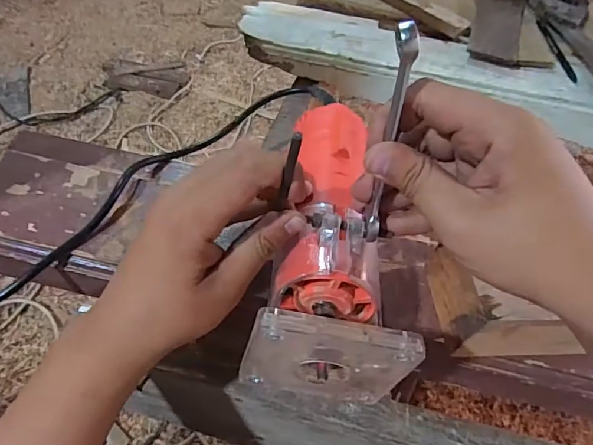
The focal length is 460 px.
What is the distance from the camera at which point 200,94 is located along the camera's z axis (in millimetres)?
1320

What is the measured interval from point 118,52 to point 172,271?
4.531ft

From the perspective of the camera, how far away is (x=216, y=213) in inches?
9.33

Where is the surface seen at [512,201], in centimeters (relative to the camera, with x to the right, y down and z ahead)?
(9.7, -0.9, 21.0)

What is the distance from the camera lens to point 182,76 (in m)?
1.371

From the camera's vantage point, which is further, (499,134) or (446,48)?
(446,48)

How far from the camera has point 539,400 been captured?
336 millimetres

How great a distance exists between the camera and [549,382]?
322 millimetres

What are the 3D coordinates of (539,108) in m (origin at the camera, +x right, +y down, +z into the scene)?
(0.286, -0.135, 0.552)

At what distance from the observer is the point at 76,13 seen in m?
1.527

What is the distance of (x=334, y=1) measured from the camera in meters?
0.655

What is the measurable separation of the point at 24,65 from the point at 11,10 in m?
0.311

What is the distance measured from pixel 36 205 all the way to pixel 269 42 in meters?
0.342

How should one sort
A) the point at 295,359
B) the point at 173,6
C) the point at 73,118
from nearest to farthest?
the point at 295,359 < the point at 73,118 < the point at 173,6

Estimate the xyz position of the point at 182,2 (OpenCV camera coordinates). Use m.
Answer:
(-0.396, -0.758, 1.591)

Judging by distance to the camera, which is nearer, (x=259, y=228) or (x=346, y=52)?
(x=259, y=228)

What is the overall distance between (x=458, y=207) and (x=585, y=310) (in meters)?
0.070

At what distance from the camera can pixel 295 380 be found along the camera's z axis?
274 mm

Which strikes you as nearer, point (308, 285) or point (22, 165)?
point (308, 285)

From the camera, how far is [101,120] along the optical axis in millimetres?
1210

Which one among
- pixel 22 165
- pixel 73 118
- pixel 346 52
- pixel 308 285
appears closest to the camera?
pixel 308 285

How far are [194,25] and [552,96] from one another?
1.275 metres

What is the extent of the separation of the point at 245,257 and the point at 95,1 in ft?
5.429
